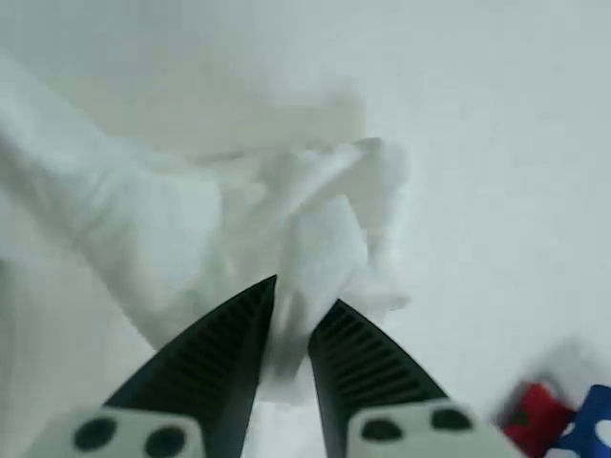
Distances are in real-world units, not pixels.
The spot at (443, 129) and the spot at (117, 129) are 123 millimeters apart.
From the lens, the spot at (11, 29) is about 144 millimeters away.
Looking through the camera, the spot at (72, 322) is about 156 millimeters away.
